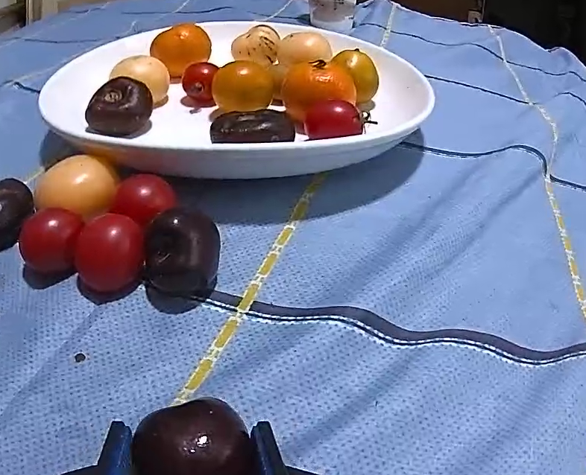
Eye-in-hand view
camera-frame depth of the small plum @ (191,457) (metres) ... 0.100
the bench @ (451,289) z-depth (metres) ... 0.188
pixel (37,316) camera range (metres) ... 0.162
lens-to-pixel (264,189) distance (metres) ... 0.235
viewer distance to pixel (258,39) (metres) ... 0.332
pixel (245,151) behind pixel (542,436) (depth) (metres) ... 0.062
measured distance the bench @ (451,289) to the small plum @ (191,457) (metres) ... 0.132
